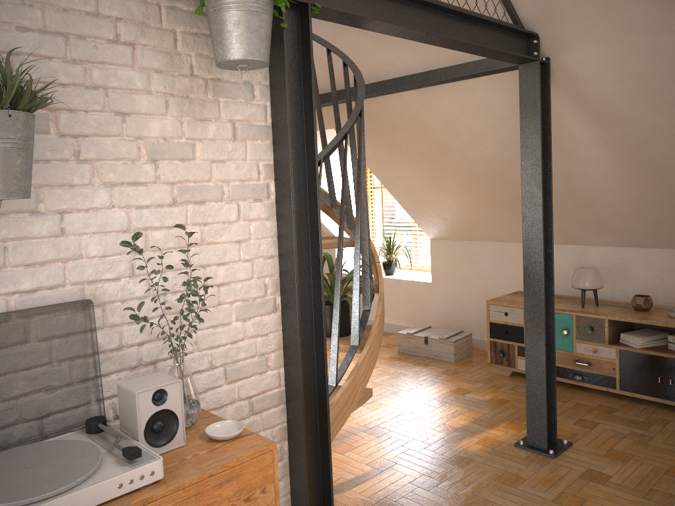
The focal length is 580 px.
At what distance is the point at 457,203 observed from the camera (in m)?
5.34

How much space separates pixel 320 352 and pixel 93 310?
0.89 metres

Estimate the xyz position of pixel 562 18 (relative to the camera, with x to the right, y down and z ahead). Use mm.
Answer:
(1240, -1154, 3216)

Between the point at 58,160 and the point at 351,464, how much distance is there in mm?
2621

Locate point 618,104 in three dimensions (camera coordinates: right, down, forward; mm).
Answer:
(1709, -753, 3551)

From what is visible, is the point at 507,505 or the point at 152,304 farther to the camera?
the point at 507,505

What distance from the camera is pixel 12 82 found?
50.8 inches

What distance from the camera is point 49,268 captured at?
5.37 feet

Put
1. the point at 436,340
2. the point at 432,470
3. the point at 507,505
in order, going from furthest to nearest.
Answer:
1. the point at 436,340
2. the point at 432,470
3. the point at 507,505

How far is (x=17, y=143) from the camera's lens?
1.35m

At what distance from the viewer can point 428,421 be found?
411 cm

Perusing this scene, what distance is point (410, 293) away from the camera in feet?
21.1

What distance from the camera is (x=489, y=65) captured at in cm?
369

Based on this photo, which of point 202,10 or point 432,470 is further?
point 432,470

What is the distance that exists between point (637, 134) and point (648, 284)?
5.07 feet

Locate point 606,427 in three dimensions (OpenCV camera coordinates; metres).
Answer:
(1.79, 1.32, 3.88)

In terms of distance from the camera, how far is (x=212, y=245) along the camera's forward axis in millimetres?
2007

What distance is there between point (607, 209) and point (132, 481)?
4.06 m

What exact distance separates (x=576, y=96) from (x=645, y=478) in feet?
7.38

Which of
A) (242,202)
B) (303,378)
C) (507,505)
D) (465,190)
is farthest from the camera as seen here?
(465,190)

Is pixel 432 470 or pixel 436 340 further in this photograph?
pixel 436 340

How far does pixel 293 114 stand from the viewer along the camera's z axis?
219 centimetres

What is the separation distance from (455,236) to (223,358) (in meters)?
4.16
